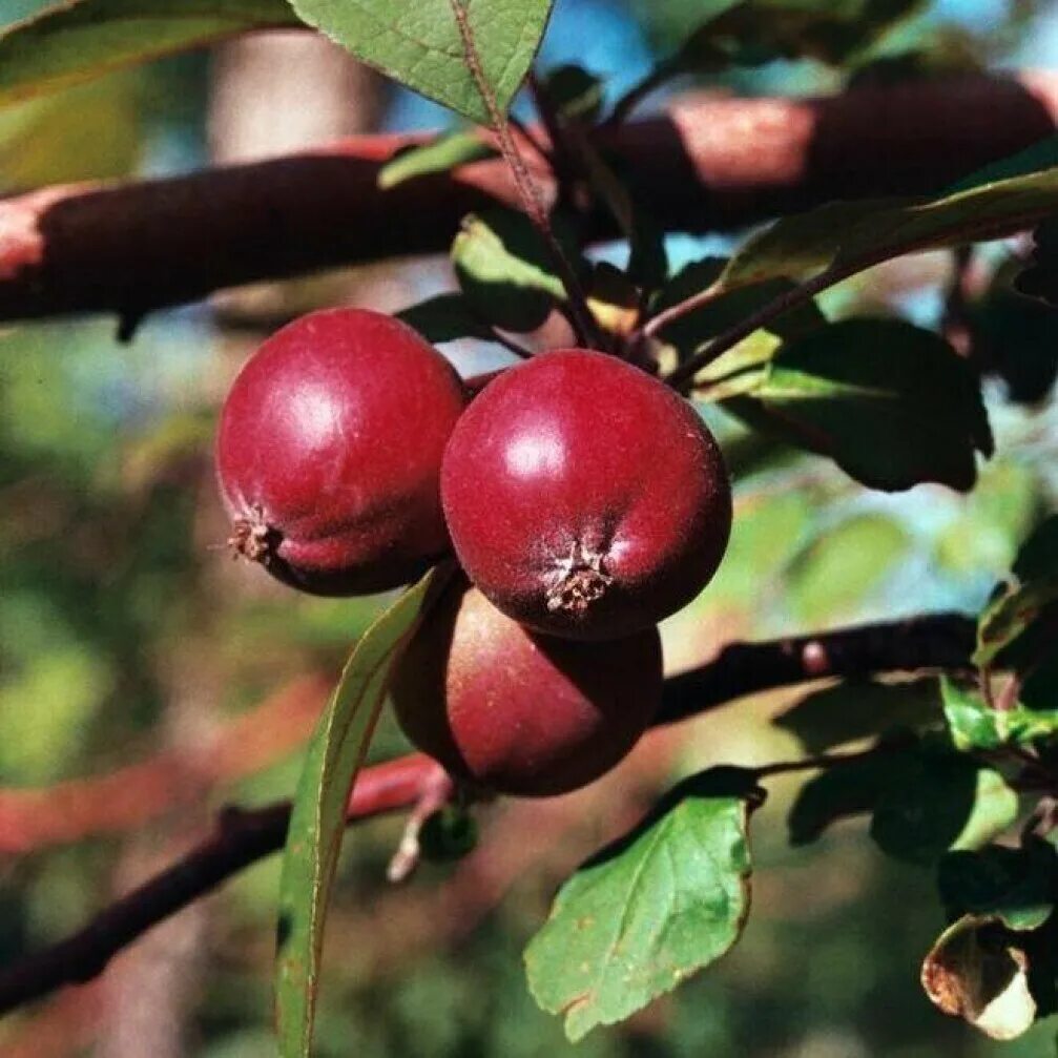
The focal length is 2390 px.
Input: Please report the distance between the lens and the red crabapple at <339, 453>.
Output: 294 mm
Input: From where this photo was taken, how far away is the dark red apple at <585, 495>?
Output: 280 mm
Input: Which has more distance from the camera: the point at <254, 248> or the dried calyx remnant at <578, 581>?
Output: The point at <254, 248>
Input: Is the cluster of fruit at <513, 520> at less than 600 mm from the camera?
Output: Yes
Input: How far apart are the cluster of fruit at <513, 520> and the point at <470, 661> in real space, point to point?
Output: 33 mm
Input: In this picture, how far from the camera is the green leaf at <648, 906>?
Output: 312 mm
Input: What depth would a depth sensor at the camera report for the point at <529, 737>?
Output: 307 mm
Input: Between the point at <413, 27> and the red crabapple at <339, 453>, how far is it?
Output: 54 mm
